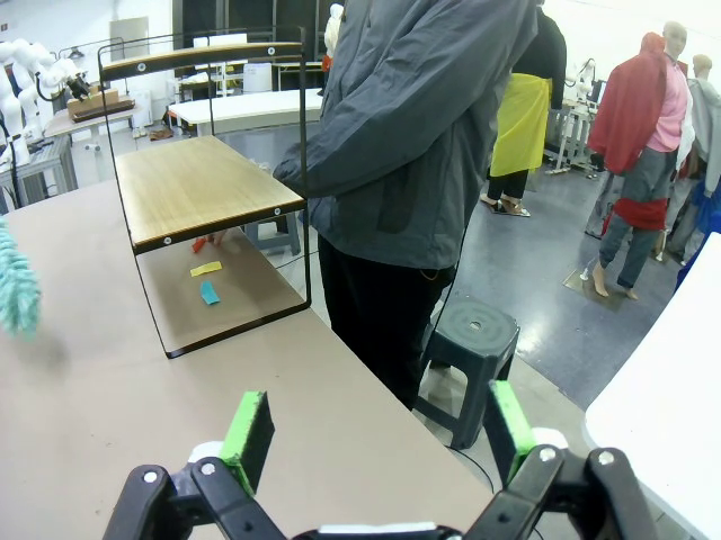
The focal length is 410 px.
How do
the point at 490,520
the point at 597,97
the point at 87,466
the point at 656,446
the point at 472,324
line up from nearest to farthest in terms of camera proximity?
the point at 490,520 < the point at 87,466 < the point at 656,446 < the point at 472,324 < the point at 597,97

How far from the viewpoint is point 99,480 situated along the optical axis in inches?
12.15

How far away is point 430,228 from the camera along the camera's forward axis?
629 mm

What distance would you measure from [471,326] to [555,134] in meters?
4.458

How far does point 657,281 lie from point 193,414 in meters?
3.052

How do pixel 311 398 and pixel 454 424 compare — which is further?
pixel 454 424

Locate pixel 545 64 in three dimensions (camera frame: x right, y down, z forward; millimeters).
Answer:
(1321, -1540, 2413)

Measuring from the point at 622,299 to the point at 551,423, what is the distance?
1.233 m

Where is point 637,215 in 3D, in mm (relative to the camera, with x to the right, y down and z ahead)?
(1516, -352, 1853)

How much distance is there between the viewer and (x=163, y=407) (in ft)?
1.306

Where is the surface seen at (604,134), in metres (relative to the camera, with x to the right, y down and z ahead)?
(1.287, -0.768, 1.784)

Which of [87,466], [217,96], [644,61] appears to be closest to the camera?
[87,466]

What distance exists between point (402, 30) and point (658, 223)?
2085 mm

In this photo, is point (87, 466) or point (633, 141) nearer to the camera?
point (87, 466)

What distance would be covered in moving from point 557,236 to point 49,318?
3.046 meters

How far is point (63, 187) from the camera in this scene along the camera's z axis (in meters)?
1.836

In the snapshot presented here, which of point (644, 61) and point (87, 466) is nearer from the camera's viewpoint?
point (87, 466)

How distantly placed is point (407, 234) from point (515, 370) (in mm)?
1281

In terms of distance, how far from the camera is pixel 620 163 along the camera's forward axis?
1.771m

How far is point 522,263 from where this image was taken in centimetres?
243.7

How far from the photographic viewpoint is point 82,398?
38.8 cm

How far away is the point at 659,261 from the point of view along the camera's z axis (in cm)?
263.1

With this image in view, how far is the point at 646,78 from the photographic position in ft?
4.902
